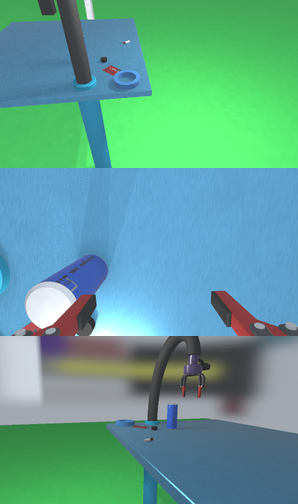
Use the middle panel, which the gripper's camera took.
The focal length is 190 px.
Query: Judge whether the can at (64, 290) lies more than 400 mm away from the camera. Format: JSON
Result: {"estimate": false}
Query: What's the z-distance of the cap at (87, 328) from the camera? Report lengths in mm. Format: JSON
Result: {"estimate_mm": 316}
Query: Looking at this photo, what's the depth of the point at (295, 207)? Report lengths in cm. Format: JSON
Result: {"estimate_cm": 28.8}
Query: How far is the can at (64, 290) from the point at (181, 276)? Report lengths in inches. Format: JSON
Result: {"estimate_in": 7.4}
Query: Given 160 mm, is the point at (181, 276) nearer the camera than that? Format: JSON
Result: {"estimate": false}
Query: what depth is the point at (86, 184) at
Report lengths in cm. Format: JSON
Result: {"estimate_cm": 28.8}
